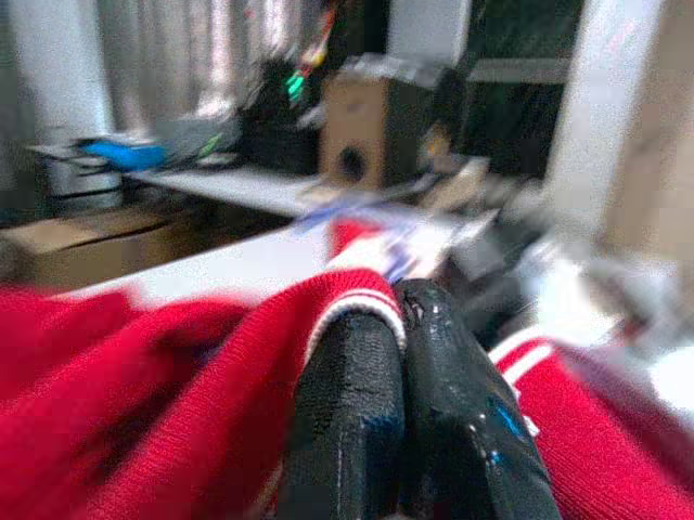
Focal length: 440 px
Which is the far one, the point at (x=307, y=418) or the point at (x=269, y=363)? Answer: the point at (x=269, y=363)
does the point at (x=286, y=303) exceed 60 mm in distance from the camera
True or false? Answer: true
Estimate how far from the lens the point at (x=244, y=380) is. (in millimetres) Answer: 83 mm
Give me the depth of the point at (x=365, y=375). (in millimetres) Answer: 62 mm
